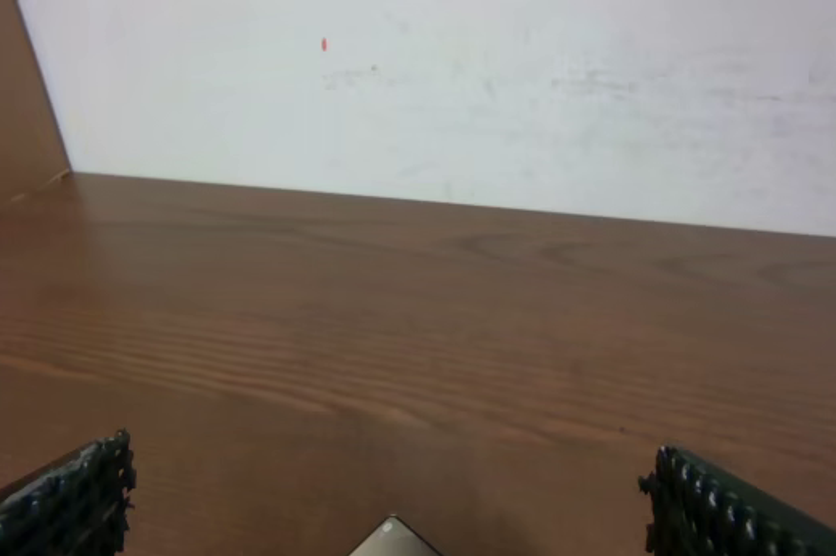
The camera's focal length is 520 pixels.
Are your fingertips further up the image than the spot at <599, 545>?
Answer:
yes
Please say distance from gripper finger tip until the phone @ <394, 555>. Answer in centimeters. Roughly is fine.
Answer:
17
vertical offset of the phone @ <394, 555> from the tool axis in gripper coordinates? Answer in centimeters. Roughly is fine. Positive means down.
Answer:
15
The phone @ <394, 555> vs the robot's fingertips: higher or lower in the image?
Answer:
lower
